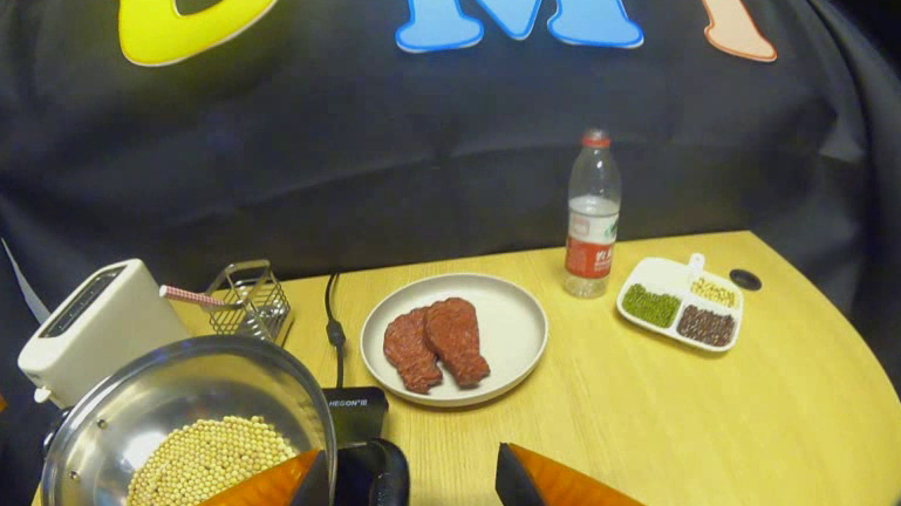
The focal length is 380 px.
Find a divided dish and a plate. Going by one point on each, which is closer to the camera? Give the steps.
Divided dish: pixel (681, 302), depth ≈ 37.6 cm
Plate: pixel (516, 309), depth ≈ 44.6 cm
Depths: 37.6 < 44.6
Closer to the camera: divided dish
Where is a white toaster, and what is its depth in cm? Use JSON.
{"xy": [97, 327], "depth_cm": 27.7}
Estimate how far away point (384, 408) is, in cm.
30.7
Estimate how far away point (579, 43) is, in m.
0.351
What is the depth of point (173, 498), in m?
0.213
